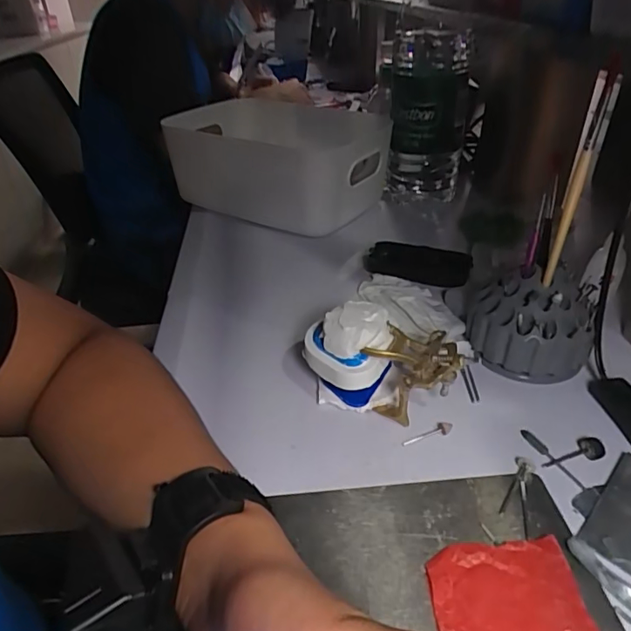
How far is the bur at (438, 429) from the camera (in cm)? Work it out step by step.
Edges: (402, 442), (451, 429)
Physical span ≈ 3.8 cm
Apparent span = √((451 − 402)² + (442 − 429)²) = 51 px
Focal length ≈ 490 px
Distance from the camera = focal length × physical span ÷ apparent span = 490 × 3.8 ÷ 51 = 36.5 cm
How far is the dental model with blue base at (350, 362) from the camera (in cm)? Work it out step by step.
Edges: (349, 300), (349, 409)
Physical span ≈ 8.6 cm
Apparent span = 409 − 300 = 109 px
Distance from the camera = focal length × physical span ÷ apparent span = 490 × 8.6 ÷ 109 = 38.7 cm
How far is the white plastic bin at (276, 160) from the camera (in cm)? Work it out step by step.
Edges: (168, 153), (385, 180)
Physical span ≈ 31.9 cm
Apparent span = √((385 − 168)² + (180 − 153)²) = 219 px
Distance from the camera = focal length × physical span ÷ apparent span = 490 × 31.9 ÷ 219 = 71.4 cm
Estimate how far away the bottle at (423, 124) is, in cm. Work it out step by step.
Edges: (432, 28), (424, 198)
Physical span ≈ 24.2 cm
Apparent span = √((432 − 424)² + (198 − 28)²) = 170 px
Distance from the camera = focal length × physical span ÷ apparent span = 490 × 24.2 ÷ 170 = 69.8 cm
